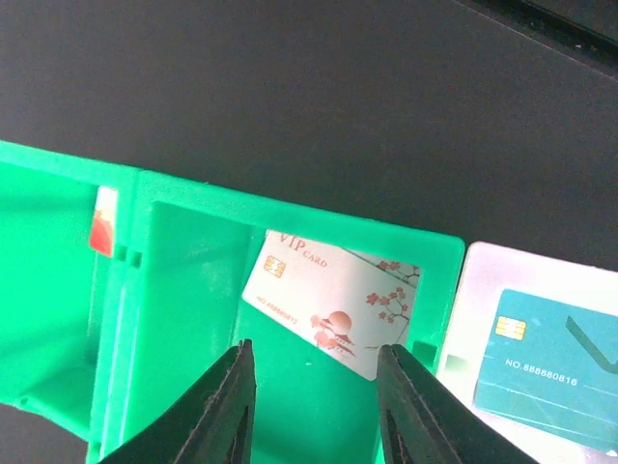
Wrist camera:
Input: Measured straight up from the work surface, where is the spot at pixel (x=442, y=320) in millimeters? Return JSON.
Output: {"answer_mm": 75}
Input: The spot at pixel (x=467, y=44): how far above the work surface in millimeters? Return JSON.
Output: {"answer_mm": 0}
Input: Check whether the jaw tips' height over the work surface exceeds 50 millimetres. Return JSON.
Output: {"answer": true}
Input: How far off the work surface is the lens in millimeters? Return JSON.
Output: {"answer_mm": 191}
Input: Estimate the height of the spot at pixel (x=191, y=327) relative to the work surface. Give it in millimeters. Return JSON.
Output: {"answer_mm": 44}
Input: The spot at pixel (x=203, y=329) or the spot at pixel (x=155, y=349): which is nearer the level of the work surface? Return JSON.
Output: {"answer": "spot at pixel (x=203, y=329)"}
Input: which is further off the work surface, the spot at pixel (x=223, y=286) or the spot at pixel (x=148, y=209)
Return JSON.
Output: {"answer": "spot at pixel (x=148, y=209)"}
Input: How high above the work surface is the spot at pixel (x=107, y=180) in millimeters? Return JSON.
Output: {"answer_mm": 77}
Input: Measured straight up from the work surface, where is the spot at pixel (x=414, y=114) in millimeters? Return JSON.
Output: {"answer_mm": 0}
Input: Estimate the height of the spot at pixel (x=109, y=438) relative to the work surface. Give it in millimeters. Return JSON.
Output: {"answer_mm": 76}
